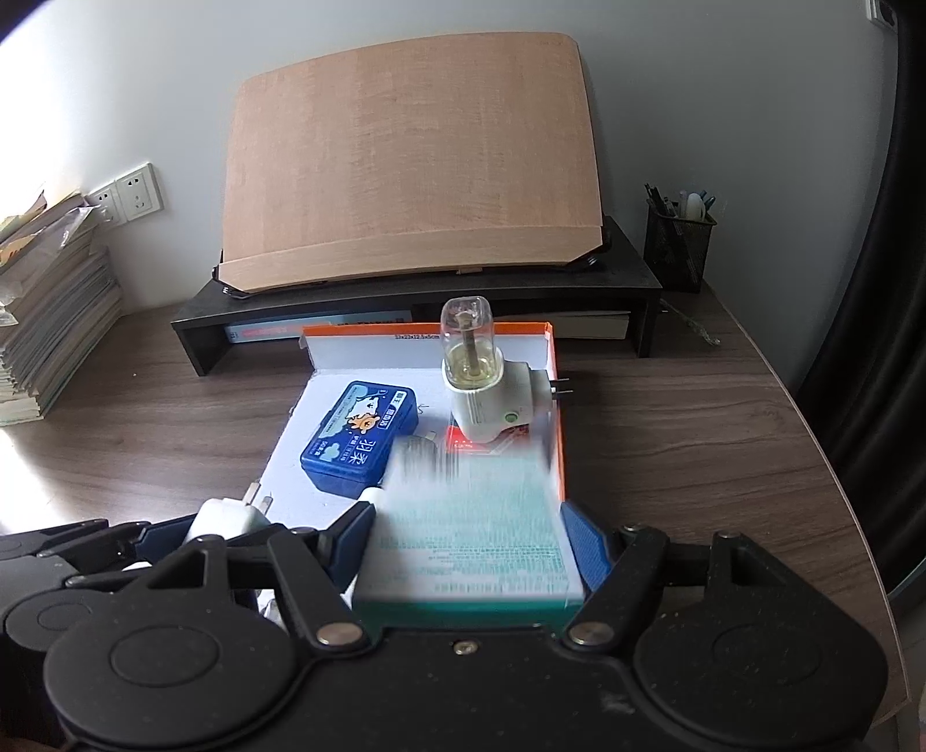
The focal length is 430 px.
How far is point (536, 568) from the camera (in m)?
0.11
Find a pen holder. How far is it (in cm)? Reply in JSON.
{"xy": [676, 244], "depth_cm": 44.7}
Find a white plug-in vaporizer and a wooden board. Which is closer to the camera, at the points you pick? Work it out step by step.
White plug-in vaporizer: pixel (496, 393), depth ≈ 26.2 cm
Wooden board: pixel (435, 153), depth ≈ 36.5 cm
Comparison: 26.2 < 36.5
Closer: white plug-in vaporizer
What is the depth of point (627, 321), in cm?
39.7
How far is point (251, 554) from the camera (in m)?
0.09
